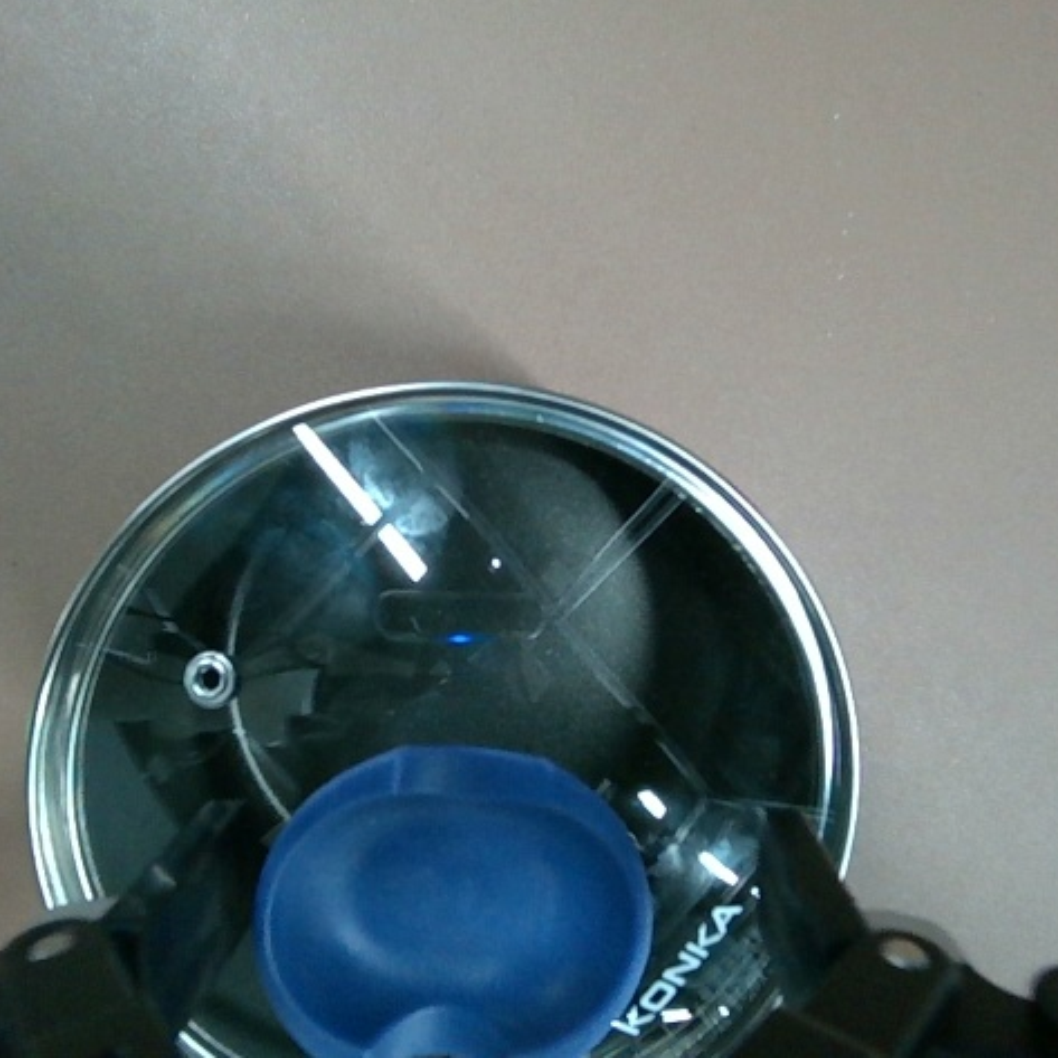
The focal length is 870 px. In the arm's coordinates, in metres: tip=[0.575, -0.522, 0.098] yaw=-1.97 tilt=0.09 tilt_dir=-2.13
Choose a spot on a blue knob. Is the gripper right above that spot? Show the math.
Blue knob: pixel (455, 902)
Spot straight below the gripper: (507, 858)
Gap right in the image ≈ -0.009 m
Gap up in the image ≈ 0.006 m, ignoring height (the point only appears below the landing spot because of the viewpoint)
Image right, in the arm's axes = (cos(yaw), sin(yaw)) = (cos(-1.97), sin(-1.97)) = (-0.389, -0.921)
Image up, in the arm's axes = (-sin(yaw), cos(yaw)) = (0.921, -0.389)
Move = gap right * image right + gap up * image up = -0.009 * (-0.389, -0.921) + 0.006 * (0.921, -0.389) = (0.009, 0.006) m
Target = tip + move = (0.575, -0.522) + (0.009, 0.006) = (0.584, -0.516) m
Distance to move = sqrt(0.009^2 + 0.006^2) = 0.011 m
Lined up (within 0.02 m)? 0.011 < 0.02, so yes
